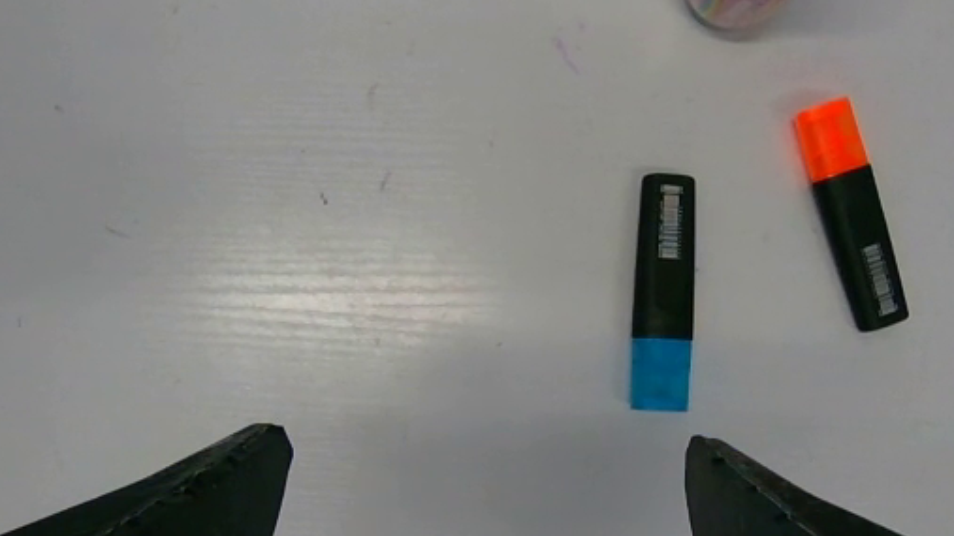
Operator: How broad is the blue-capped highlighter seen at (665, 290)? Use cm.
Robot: 2.6 cm
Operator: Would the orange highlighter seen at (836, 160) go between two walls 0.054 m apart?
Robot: Yes
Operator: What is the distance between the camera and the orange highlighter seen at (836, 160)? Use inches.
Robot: 12.9 in
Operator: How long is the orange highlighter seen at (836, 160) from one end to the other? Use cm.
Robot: 10.4 cm
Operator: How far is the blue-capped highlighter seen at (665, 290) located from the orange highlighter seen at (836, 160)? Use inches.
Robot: 3.8 in
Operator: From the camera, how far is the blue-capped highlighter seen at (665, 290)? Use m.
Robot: 0.322 m
